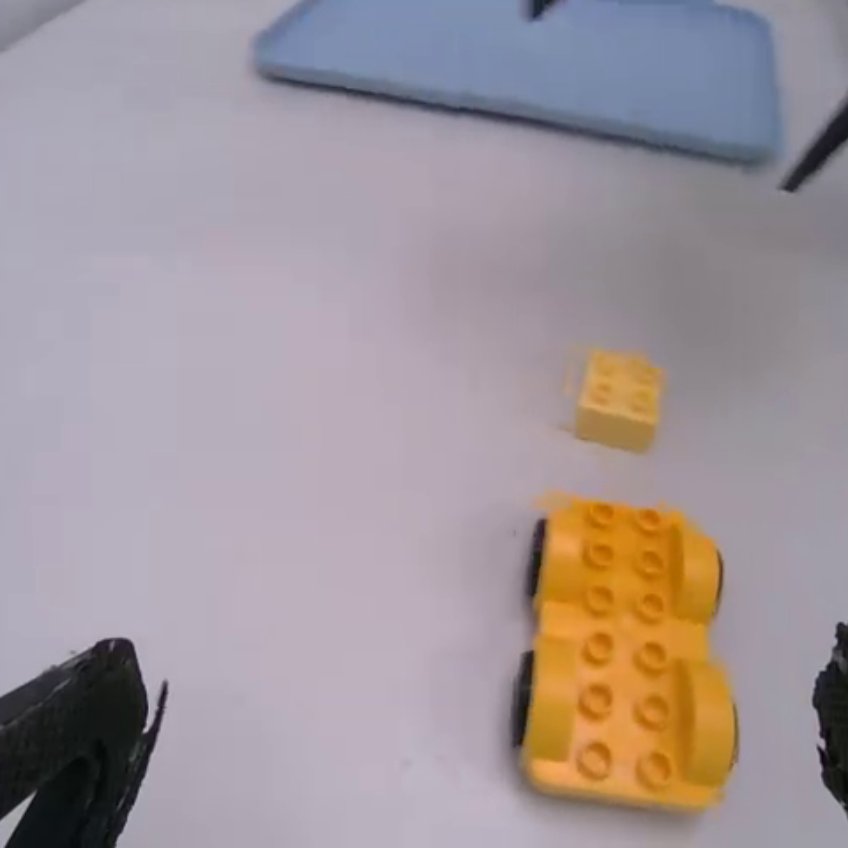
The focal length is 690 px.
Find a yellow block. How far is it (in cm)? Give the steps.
Pixel: (619, 401)
Edge pixels: (609, 446), (629, 356)
Apparent size = sqrt((629 - 609)^2 + (446 - 356)^2) = 92 px
Physical size ≈ 4.0 cm
Depth = focal length * physical size / apparent size = 690 * 4.0 / 92 = 30.0 cm
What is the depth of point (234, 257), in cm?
35.2
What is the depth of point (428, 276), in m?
0.350
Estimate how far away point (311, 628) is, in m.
0.226
